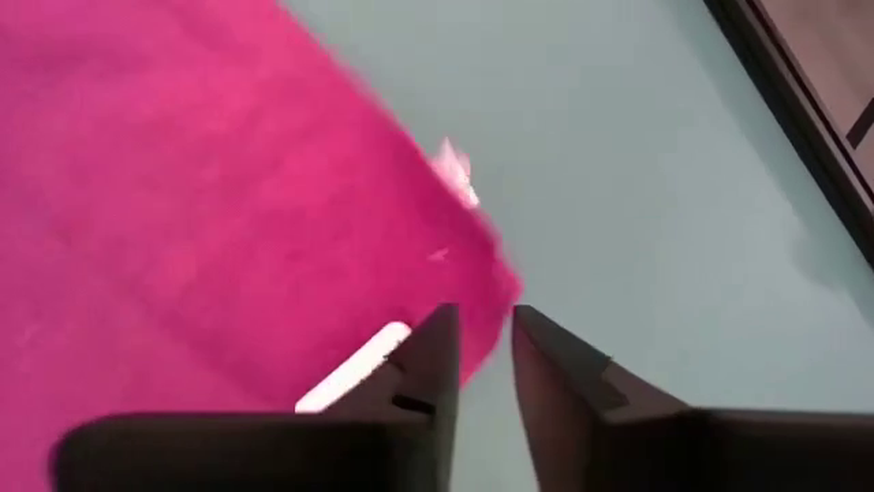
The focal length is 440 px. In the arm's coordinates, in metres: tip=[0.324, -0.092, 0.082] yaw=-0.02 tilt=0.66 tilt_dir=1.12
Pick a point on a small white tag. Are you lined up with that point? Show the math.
Small white tag: pixel (350, 371)
Going straight down, the gripper lands at: (408, 334)
Gap right in the image ≈ -0.024 m
Gap up in the image ≈ -0.014 m
Image right, in the arm's axes = (cos(yaw), sin(yaw)) = (cos(-0.02), sin(-0.02)) = (1.000, -0.020)
Image up, in the arm's axes = (-sin(yaw), cos(yaw)) = (0.020, 1.000)
Move = gap right · image right + gap up · image up = -0.024 · (1.000, -0.020) + (-0.014) · (0.020, 1.000) = (-0.024, -0.014) m
New position = tip + move = (0.324, -0.092) + (-0.024, -0.014) = (0.300, -0.106) m
Distance to move = √((-0.024)² + (-0.014)²) = 0.028 m
Lined up (within 0.02 m)? 0.028 ≥ 0.02, so no
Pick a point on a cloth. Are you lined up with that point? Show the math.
Cloth: pixel (232, 213)
Going straight down, the gripper lands at: (408, 334)
Gap right in the image ≈ -0.071 m
Gap up in the image ≈ 0.043 m
Image right, in the arm's axes = (cos(yaw), sin(yaw)) = (cos(-0.02), sin(-0.02)) = (1.000, -0.020)
Image up, in the arm's axes = (-sin(yaw), cos(yaw)) = (0.020, 1.000)
Move = gap right · image right + gap up · image up = -0.071 · (1.000, -0.020) + 0.043 · (0.020, 1.000) = (-0.070, 0.044) m
New position = tip + move = (0.324, -0.092) + (-0.070, 0.044) = (0.254, -0.048) m
Distance to move = √((-0.070)² + 0.044²) = 0.083 m
Lined up (within 0.02 m)? 0.083 ≥ 0.02, so no
